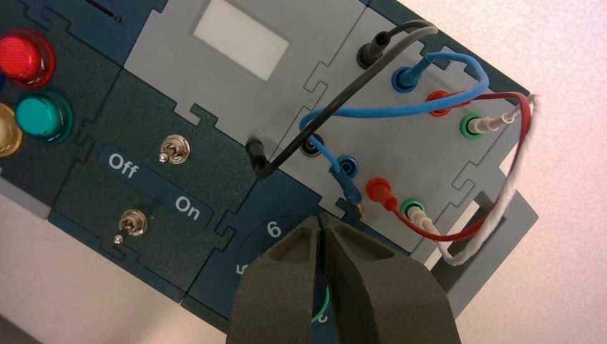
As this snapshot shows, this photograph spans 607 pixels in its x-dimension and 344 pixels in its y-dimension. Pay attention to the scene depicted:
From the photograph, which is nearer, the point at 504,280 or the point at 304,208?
the point at 304,208

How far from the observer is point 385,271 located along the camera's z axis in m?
0.081

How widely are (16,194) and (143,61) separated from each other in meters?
0.117

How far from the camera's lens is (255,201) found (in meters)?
0.178

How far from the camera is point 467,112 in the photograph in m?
0.165

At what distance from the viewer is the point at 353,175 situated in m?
0.170

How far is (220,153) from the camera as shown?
17.5 centimetres

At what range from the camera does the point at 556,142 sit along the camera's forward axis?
24.6 centimetres

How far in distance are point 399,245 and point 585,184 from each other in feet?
0.641

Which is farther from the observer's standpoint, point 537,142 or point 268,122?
point 537,142

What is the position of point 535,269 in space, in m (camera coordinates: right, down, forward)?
(0.203, 0.086, 0.263)

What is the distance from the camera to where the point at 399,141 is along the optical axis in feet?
0.553

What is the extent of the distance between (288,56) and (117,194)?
0.426 ft

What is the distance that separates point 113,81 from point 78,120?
0.106ft

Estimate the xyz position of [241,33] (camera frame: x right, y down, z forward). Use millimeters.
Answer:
(-33, -75, 166)

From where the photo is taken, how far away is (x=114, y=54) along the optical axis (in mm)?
171

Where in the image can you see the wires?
(401, 110)

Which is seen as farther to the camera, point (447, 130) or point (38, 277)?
point (38, 277)
